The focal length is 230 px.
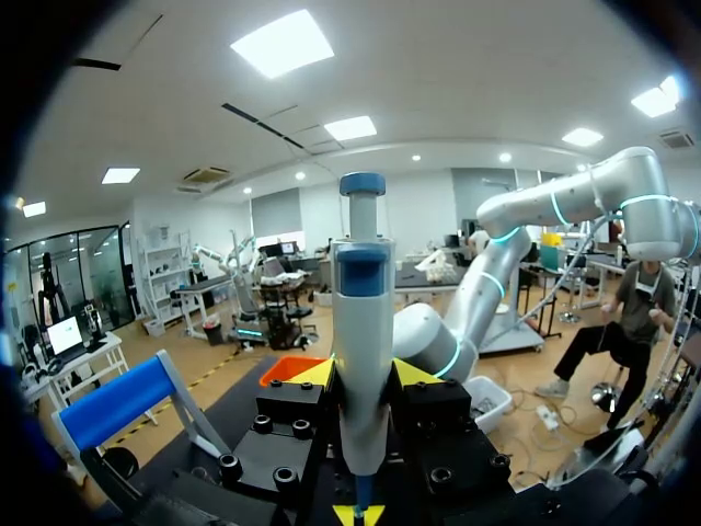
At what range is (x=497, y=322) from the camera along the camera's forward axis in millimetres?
2299

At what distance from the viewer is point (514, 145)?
2.854m

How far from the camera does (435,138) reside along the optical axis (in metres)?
3.134

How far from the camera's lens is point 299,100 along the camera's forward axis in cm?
180.5

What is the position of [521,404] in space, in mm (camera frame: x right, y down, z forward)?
(1103, 900, 1133)

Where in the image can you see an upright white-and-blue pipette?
[362,308]

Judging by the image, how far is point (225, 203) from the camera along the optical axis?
5034 millimetres

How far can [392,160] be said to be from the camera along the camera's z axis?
13.342 feet

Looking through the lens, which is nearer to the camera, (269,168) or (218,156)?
(218,156)

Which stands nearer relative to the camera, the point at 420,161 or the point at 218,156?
the point at 218,156

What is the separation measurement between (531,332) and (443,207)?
12.152 feet

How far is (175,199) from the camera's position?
3538 millimetres

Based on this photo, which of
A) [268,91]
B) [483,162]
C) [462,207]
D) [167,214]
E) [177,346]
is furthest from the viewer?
[462,207]

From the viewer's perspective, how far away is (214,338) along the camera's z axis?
8.217 ft

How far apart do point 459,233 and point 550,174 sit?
3.246 meters

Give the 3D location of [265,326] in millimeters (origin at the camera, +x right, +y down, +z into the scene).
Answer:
(-1093, 587, 2446)

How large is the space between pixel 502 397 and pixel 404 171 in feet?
16.196

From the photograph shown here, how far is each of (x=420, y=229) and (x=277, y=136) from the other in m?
3.597
